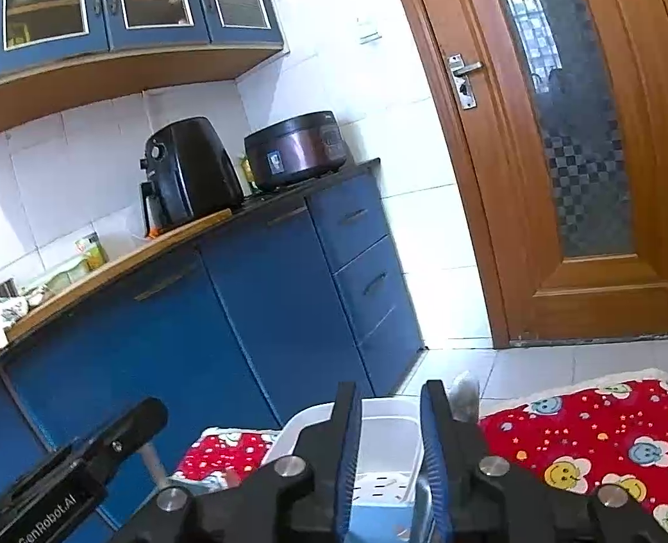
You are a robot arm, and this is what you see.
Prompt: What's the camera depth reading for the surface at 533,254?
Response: 117.8 centimeters

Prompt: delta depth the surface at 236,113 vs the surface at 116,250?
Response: 45.5 centimeters

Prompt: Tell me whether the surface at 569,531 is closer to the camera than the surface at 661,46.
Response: yes

